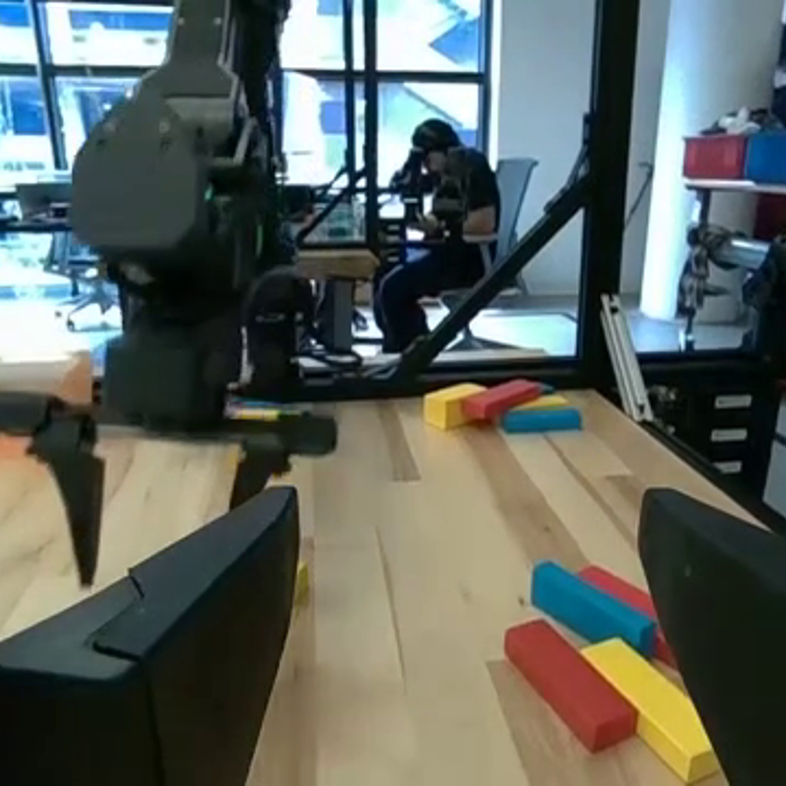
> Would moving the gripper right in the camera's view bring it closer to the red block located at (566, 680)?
yes
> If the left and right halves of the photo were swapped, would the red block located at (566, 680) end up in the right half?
no
